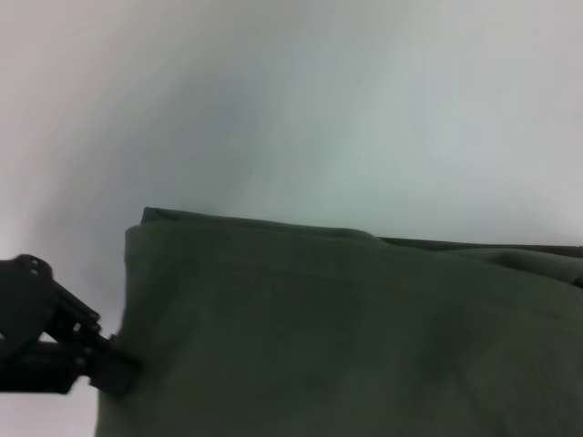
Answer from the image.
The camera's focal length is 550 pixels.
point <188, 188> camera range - 13.7 inches.
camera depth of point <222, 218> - 13.0 inches.
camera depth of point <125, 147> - 14.3 inches.
